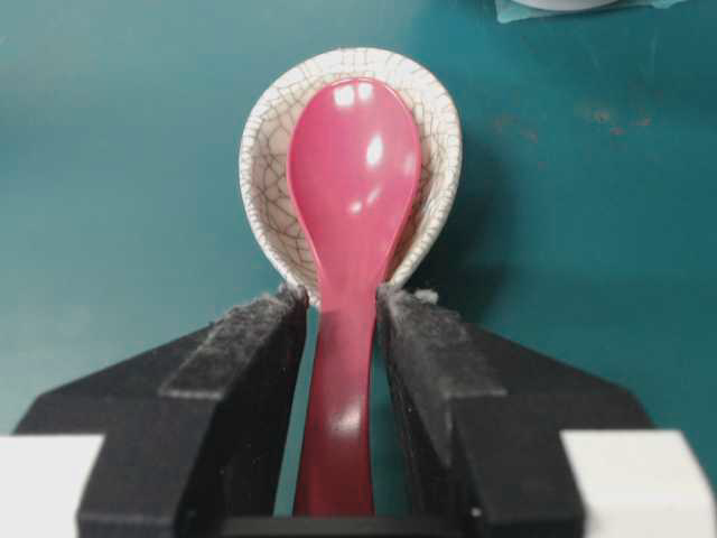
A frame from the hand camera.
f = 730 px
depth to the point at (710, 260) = 202 mm
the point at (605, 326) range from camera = 196 mm
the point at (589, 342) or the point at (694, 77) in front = the point at (589, 342)
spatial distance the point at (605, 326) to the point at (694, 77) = 98 mm
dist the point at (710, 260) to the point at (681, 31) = 92 mm
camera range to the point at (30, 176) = 252 mm
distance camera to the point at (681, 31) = 247 mm
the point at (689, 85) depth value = 235 mm
